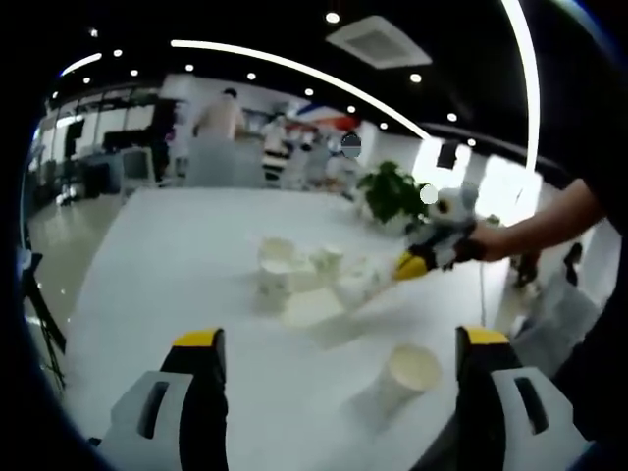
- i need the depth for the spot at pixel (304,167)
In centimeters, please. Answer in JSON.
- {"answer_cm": 248}
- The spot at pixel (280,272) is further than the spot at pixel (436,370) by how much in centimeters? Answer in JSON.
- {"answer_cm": 12}
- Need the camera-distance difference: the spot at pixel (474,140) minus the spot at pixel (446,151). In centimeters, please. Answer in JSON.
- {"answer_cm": 198}
